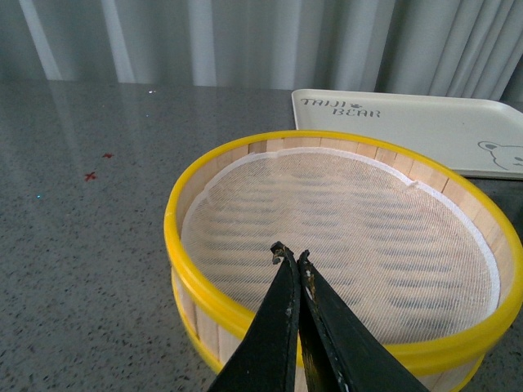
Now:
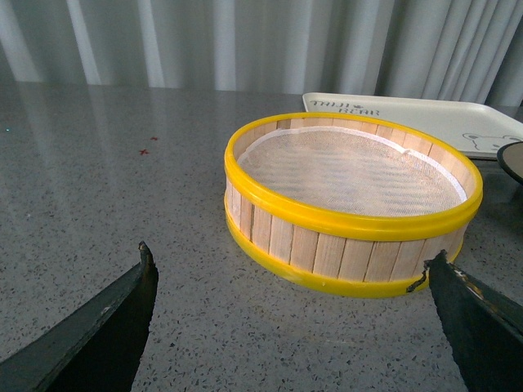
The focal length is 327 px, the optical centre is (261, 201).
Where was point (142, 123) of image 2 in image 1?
[98, 133]
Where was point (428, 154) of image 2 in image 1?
[442, 191]
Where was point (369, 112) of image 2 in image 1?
[369, 113]
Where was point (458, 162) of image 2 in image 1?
[483, 210]
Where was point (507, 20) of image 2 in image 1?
out of view
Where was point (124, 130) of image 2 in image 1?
[74, 143]
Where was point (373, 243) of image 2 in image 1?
hidden
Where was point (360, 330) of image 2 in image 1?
out of view
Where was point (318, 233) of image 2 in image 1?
hidden
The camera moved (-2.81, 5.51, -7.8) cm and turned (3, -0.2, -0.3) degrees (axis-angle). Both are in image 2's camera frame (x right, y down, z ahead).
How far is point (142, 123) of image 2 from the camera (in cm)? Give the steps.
Match in image 1: (98, 133)
Lens distortion: small
Corrected for the turn = (98, 133) rotated by (-3, 0.2, 0.3) degrees = (101, 150)
Parallax in x = 101 - 142 = -41 px
Pixels from centre = 101 - 261 = -160 px
Depth = (focal length * move right - pixels from centre * move ahead) / parallax = (327 * (-2.81) - (-160) * (-7.8)) / (-41) = (-918.87 - 1248) / (-41) = -2166.87 / (-41) = 52.9 cm
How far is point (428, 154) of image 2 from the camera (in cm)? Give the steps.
Match in image 1: (442, 191)
Lens distortion: small
Corrected for the turn = (442, 191) rotated by (-3, 0.2, 0.3) degrees = (443, 209)
Parallax in y = 209 - 154 = 55 px
Pixels from centre = 209 - 201 = 8 px
Depth = (focal length * move down - pixels from centre * move ahead) / parallax = (327 * 5.51 - 8 * (-7.8)) / 55 = (1801.77 - (-62.4)) / 55 = 1864.17 / 55 = 33.9 cm
